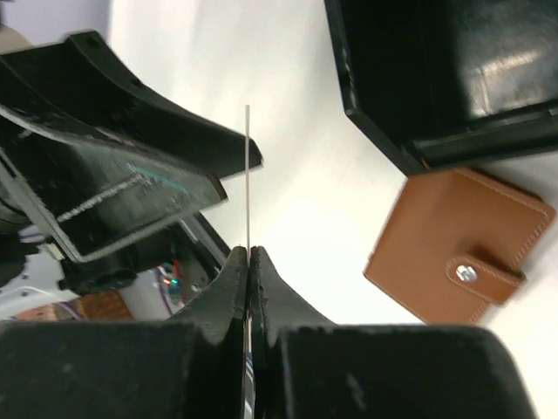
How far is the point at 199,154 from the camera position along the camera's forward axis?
0.184 meters

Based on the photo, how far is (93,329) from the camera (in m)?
0.032

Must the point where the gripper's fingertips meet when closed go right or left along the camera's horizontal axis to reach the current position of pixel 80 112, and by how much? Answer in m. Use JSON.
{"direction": "left", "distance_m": 0.083}

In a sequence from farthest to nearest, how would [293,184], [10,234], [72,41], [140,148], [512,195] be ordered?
[293,184]
[10,234]
[512,195]
[72,41]
[140,148]

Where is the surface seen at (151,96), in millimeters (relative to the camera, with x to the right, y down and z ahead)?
(-66, -58, 191)

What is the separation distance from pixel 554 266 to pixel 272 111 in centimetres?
23.4

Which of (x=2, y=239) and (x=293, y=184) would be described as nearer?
(x=2, y=239)

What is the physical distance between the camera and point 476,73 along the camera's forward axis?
218 mm

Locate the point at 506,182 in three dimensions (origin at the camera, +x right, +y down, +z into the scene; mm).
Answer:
(127, -15, 221)

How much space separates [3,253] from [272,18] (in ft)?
0.921

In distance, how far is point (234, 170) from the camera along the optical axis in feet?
0.596

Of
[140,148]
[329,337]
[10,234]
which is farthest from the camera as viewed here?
[10,234]

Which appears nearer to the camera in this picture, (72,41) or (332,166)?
(72,41)

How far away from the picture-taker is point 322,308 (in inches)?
13.60

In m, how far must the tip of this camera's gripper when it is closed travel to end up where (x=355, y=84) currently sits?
0.101

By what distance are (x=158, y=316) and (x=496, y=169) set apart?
540 millimetres

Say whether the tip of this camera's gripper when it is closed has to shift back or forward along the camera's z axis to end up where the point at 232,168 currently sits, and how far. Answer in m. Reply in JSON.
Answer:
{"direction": "forward", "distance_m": 0.033}

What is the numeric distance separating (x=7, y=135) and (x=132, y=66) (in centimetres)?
41.0

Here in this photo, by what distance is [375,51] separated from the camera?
201 mm

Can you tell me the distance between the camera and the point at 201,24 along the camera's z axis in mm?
390

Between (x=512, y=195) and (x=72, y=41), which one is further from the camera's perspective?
(x=512, y=195)

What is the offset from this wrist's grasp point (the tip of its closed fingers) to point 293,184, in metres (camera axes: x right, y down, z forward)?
(0.024, -0.040, 0.192)

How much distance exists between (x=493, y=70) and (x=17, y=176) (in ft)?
0.813

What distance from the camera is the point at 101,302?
2.164ft

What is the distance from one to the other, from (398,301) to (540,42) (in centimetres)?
17.3

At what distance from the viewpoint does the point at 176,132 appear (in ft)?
0.605

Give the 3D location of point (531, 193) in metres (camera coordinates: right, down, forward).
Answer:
(0.137, -0.009, 0.214)
